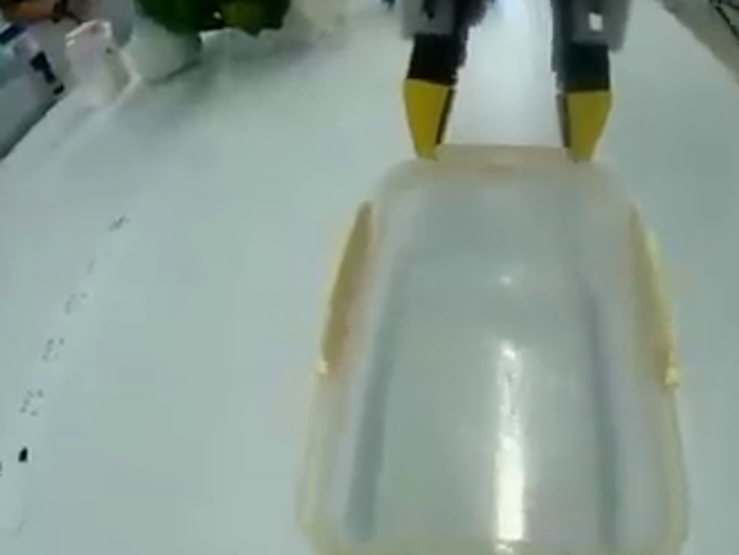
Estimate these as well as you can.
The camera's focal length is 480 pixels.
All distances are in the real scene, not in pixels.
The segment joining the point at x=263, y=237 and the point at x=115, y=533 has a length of 20.3 cm.
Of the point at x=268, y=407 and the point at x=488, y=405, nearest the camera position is the point at x=488, y=405.
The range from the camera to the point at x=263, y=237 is 31.8 cm.
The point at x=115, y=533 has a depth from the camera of 19.9 cm.
